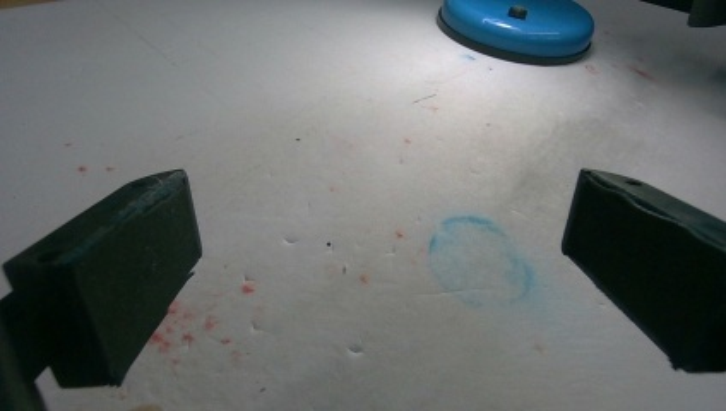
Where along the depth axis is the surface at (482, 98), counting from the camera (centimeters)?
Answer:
Depth: 26.5 cm.
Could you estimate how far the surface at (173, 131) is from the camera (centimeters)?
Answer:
It's roughly 20.8 cm from the lens.
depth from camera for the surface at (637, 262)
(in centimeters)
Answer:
The camera is 6.5 cm from the surface at (637, 262).
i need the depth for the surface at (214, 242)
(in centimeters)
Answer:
Roughly 15.9 cm.
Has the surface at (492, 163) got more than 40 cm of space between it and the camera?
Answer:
No.
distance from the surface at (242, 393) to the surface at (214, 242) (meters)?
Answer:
Approximately 0.064 m.
